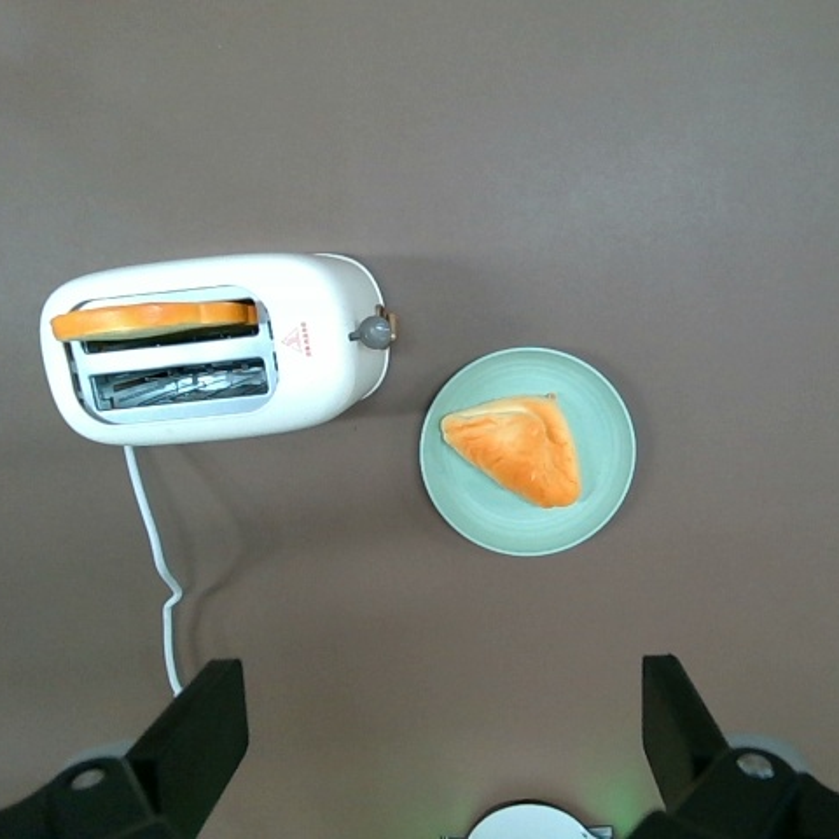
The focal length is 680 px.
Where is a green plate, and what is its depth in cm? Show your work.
Location: (478, 507)
Endpoints: (420, 451), (635, 451)
Span in pixels = 635 - 420 = 215 px
Actual span ~ 20.0 cm
Depth = focal length * actual span / span in pixels = 680 * 20.0 / 215 = 63.3 cm
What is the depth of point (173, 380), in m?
0.49
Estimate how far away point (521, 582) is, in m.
0.67
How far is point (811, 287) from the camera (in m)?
0.61
